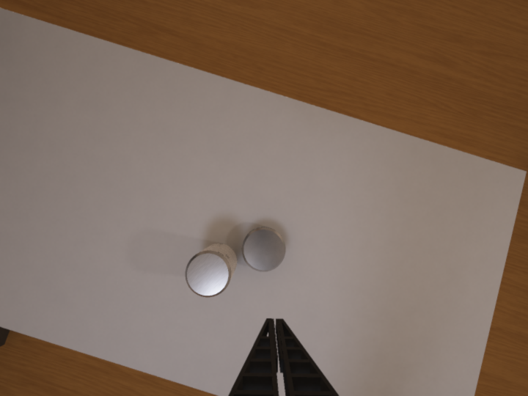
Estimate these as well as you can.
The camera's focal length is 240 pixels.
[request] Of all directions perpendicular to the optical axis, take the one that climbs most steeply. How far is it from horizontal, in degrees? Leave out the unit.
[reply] 4
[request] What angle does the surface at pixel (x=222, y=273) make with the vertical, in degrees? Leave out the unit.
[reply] 90
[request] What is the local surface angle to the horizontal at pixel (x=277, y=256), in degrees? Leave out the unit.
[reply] 1
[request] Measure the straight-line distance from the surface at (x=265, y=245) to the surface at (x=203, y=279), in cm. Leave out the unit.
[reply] 13
